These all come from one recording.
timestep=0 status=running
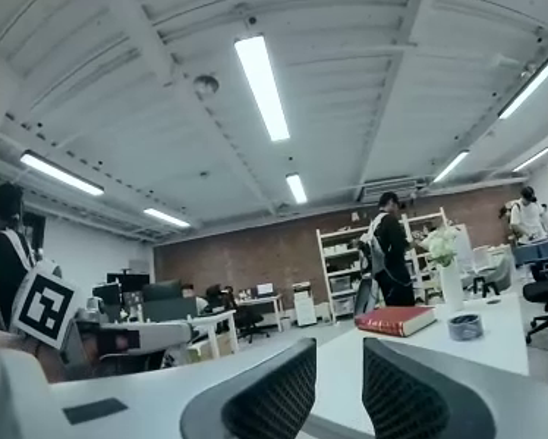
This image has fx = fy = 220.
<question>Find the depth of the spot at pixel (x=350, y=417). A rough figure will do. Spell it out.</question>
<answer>one foot</answer>
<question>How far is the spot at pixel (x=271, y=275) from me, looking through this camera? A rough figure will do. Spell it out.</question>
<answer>sixteen feet</answer>
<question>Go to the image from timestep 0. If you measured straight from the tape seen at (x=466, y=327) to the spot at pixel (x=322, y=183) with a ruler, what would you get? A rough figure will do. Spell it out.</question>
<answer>fourteen feet</answer>
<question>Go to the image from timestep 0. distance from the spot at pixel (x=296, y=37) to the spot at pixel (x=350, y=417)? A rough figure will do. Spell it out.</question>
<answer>eight feet</answer>
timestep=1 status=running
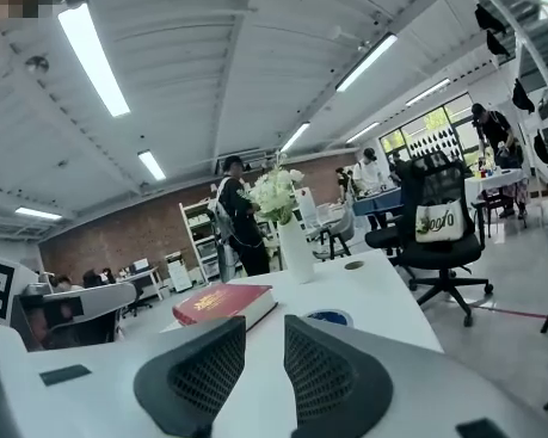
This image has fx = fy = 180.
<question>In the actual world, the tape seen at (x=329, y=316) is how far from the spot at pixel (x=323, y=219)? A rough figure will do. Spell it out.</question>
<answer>fourteen feet</answer>
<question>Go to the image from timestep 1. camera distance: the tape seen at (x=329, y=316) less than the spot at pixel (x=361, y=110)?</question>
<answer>yes</answer>
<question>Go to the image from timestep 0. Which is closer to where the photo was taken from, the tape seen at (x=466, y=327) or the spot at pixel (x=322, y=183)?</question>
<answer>the tape seen at (x=466, y=327)</answer>
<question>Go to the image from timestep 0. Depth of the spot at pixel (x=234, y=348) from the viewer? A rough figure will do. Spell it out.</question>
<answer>nine feet</answer>
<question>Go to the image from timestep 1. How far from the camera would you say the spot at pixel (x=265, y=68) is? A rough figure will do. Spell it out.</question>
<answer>seven feet</answer>
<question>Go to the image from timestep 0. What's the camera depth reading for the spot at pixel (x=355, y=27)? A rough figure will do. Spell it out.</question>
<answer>five feet</answer>
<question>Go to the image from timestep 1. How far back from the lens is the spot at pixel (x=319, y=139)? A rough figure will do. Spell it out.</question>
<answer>sixteen feet</answer>
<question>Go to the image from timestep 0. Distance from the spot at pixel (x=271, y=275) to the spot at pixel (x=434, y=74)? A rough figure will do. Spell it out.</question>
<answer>fifteen feet</answer>
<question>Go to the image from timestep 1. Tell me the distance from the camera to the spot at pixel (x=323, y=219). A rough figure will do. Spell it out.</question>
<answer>fifteen feet</answer>
